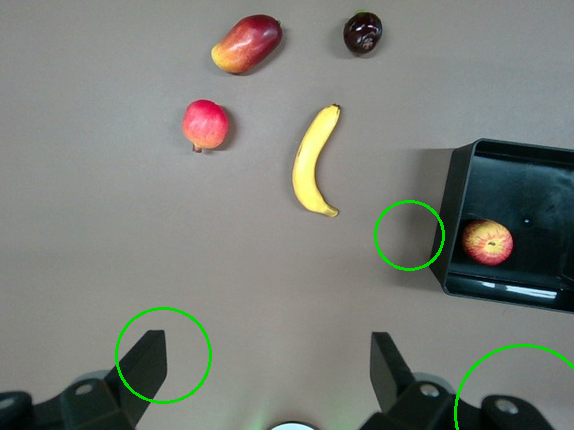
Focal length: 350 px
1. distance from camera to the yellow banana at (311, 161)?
58.7 centimetres
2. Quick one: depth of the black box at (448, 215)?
56.3 centimetres
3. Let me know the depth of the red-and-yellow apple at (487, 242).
55.3 centimetres
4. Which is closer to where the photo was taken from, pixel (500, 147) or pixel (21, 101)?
pixel (500, 147)
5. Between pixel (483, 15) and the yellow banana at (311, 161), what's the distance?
36.7 centimetres
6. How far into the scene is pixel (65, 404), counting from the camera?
9.8 centimetres
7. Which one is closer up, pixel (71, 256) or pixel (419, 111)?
pixel (419, 111)
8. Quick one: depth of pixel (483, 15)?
56.2 centimetres
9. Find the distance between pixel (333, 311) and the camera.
66.4 centimetres
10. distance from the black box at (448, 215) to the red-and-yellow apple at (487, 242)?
7.3 centimetres
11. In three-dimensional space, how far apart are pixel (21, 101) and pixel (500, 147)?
84.2 centimetres
